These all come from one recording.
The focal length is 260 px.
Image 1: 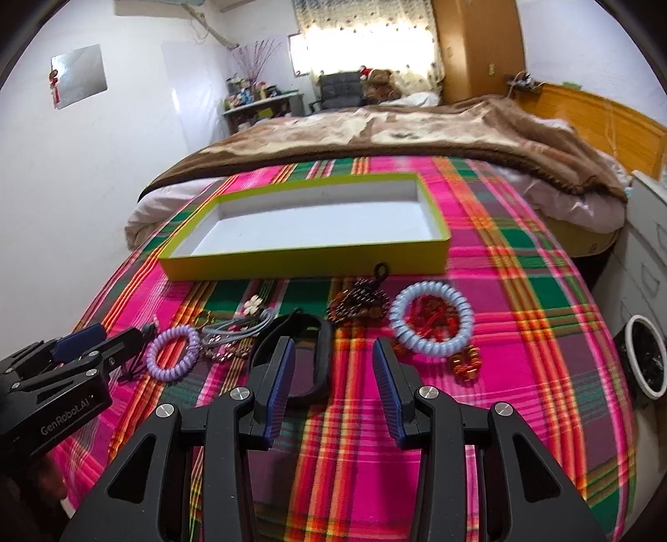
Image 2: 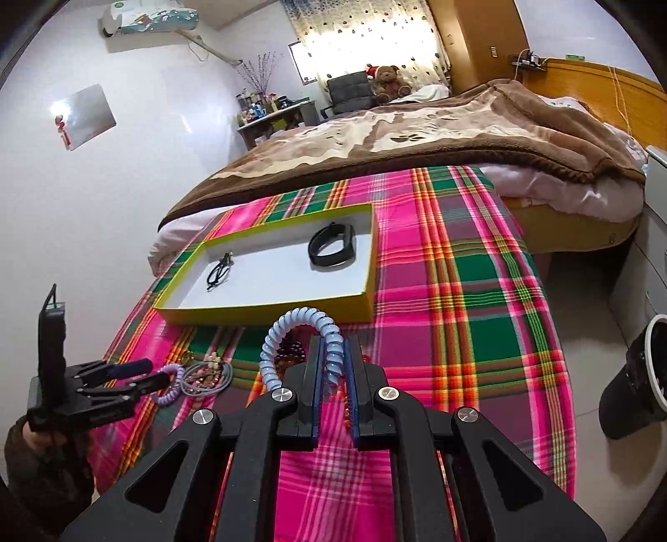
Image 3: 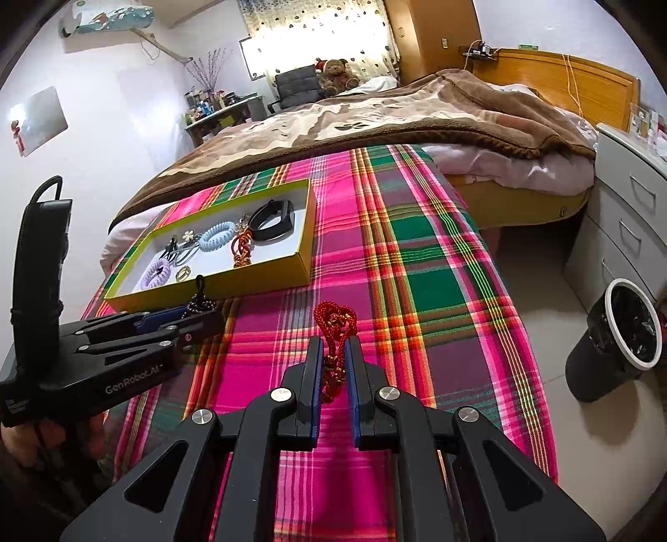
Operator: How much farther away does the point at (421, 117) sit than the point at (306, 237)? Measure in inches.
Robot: Approx. 22.8 inches.
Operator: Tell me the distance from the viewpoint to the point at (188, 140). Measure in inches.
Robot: Approx. 78.8 inches.
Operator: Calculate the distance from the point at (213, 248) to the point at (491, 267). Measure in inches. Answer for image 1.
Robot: Approx. 11.6 inches.
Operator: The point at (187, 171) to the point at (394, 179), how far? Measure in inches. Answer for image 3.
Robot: Approx. 34.0 inches.
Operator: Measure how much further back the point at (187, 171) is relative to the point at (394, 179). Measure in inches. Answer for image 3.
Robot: Approx. 19.9 inches.
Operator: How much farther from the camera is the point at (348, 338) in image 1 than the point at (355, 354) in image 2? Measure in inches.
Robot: 2.5 inches.
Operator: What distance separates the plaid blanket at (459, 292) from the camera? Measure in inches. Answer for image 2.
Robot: Approx. 7.9 inches.
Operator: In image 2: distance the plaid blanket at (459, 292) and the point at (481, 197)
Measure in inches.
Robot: Approx. 6.9 inches.
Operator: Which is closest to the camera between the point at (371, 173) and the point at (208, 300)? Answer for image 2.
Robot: The point at (208, 300).
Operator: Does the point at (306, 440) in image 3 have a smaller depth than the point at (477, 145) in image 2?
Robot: Yes.
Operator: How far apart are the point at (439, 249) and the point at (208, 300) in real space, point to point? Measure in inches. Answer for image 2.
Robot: Approx. 11.2 inches.
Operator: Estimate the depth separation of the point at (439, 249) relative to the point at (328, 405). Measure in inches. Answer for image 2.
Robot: Approx. 3.1 inches.
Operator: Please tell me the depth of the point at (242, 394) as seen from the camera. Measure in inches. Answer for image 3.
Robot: Approx. 6.1 inches.
